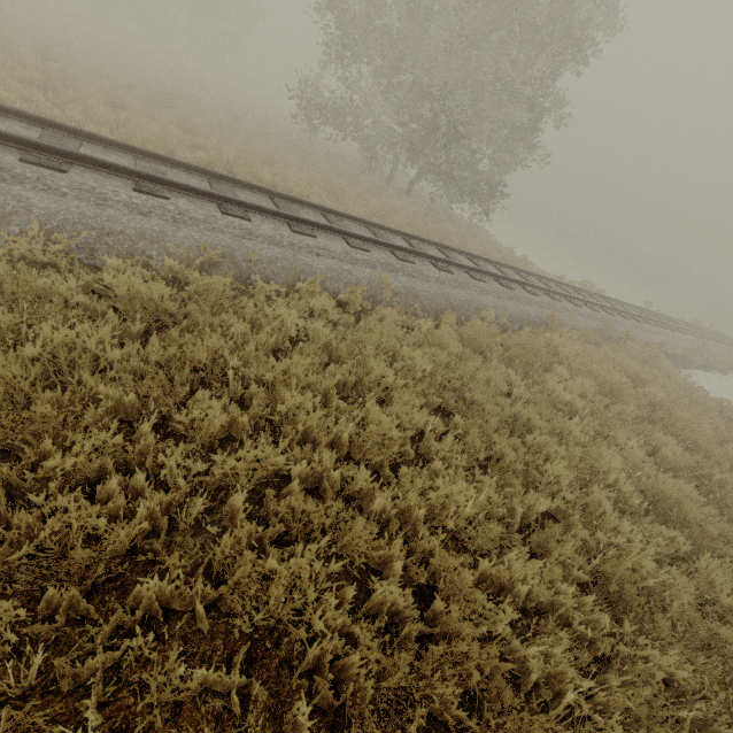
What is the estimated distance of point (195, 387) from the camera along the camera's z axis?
4.17 metres

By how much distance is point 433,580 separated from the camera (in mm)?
3390

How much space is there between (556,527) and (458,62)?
67.1ft

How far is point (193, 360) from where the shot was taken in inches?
155

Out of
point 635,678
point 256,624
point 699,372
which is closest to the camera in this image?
point 256,624

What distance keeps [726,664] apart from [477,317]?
6913 mm

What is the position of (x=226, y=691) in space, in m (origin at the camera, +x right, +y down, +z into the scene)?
(-0.88, 2.04, 2.31)

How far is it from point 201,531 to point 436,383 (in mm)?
3701

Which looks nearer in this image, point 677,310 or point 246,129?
point 246,129

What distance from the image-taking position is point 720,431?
9.15 metres

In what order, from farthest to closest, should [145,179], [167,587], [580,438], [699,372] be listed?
[699,372], [145,179], [580,438], [167,587]

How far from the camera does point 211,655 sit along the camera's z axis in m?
2.43

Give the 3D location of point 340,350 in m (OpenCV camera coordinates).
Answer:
(-0.39, -0.23, 5.57)

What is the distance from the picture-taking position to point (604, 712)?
2.95m

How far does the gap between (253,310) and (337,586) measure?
12.2 ft

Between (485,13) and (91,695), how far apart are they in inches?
851

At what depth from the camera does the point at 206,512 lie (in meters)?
3.14

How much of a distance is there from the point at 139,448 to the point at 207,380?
132 centimetres

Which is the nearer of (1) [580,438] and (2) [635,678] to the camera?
(2) [635,678]

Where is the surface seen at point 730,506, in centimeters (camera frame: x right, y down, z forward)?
(596, 229, 602)

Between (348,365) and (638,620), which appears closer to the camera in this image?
(638,620)

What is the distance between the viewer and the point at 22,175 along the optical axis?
5.15 m
